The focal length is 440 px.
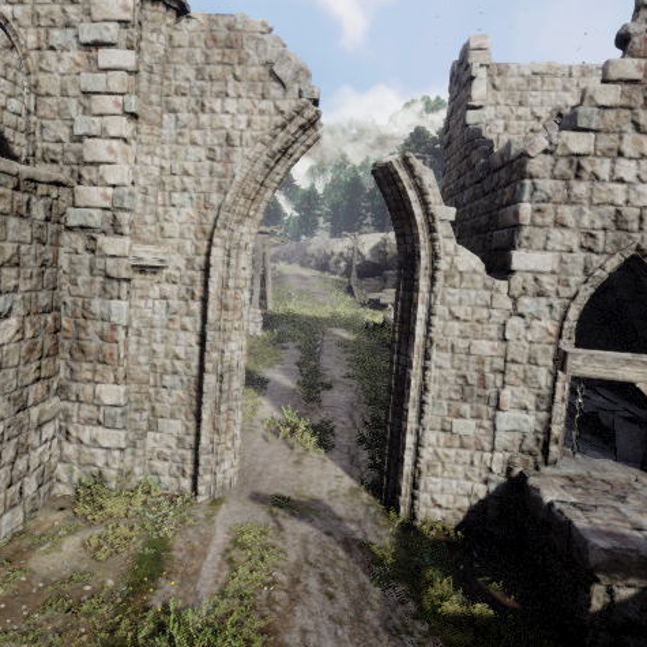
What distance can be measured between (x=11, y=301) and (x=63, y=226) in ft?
6.12

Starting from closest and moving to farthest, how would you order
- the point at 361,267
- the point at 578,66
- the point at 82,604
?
the point at 82,604 < the point at 578,66 < the point at 361,267

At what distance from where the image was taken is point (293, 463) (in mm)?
10158

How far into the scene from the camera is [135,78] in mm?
7467

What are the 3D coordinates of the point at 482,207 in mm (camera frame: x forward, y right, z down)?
(9991, 3507, -2614)

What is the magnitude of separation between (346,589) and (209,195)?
7.06m

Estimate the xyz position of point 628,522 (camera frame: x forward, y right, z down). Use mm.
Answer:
(7076, 4418, 2878)

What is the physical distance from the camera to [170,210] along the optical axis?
26.6 feet

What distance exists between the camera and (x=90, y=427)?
27.0 ft

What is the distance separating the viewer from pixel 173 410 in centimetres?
860

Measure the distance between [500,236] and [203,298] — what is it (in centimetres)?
587

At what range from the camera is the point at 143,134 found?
774cm

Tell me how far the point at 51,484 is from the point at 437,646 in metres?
7.20

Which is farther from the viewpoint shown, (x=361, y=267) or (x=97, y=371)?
(x=361, y=267)

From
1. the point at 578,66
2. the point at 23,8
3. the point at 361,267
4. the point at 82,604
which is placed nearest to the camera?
the point at 82,604

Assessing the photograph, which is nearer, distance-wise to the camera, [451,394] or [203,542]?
[203,542]

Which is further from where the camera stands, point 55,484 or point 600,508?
point 55,484

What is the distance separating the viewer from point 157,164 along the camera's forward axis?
7.92 meters

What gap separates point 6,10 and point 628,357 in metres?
11.0

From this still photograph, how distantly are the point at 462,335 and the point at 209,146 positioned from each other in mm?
5952

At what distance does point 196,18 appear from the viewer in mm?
7672

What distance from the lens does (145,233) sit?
26.2 ft

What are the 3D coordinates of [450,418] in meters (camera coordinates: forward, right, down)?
(8.60, 2.33, 1.76)
